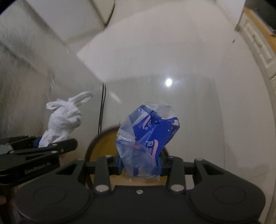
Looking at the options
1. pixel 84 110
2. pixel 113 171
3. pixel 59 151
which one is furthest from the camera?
pixel 84 110

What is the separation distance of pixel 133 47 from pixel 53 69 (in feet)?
1.855

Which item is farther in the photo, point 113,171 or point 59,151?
point 59,151

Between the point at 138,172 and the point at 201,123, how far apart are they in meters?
0.519

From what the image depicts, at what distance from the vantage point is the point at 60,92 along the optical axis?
1.095 feet

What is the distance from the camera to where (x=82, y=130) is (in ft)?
1.503

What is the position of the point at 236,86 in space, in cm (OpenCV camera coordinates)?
(51.2, -17.9, 54.0)

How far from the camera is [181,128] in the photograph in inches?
21.90

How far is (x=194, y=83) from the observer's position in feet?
1.939

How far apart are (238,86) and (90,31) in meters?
1.143

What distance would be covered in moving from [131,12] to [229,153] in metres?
1.270

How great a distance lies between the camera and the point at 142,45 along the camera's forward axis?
71.1 centimetres

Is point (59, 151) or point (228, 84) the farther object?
point (228, 84)

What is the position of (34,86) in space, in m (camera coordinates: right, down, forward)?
(-0.267, -0.083, 0.233)

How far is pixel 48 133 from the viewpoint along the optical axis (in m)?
0.176

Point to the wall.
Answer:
[25, 86]

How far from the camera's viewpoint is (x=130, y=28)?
775mm

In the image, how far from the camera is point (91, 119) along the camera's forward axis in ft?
1.744
